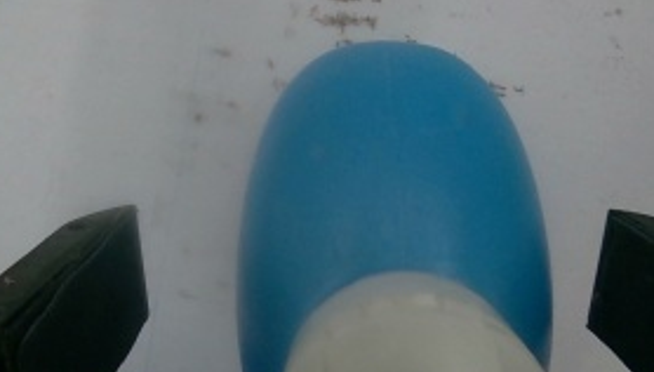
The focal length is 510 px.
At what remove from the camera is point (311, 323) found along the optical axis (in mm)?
63

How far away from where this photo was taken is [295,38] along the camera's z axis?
0.232 m

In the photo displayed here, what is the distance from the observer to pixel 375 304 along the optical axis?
0.208 feet

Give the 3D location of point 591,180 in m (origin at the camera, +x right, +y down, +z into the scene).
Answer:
(0.122, -0.003, 0.238)

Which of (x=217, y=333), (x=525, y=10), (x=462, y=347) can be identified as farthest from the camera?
(x=217, y=333)

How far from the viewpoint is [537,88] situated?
0.232 m

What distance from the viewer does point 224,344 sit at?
255 millimetres

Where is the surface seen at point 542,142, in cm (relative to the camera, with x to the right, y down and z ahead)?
(9.8, -2.0, 23.6)

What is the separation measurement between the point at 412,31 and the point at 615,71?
0.092 metres

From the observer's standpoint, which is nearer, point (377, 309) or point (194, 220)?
point (377, 309)

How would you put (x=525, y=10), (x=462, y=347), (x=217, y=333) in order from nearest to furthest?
(x=462, y=347) < (x=525, y=10) < (x=217, y=333)

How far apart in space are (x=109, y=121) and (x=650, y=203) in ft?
0.841

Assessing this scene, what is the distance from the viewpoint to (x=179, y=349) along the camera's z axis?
0.842 feet

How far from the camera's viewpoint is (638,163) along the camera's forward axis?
0.236m

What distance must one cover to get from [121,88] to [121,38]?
0.023 meters

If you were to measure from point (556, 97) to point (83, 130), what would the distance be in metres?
0.221

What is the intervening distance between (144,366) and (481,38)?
9.00 inches

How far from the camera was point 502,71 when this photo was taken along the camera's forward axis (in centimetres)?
23.2

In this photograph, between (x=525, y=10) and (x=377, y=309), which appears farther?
(x=525, y=10)

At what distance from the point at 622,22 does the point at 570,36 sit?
23 mm

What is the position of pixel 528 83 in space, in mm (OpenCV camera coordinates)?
(90, -46, 232)

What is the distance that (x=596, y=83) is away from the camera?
9.10 inches

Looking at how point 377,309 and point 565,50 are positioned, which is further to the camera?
point 565,50
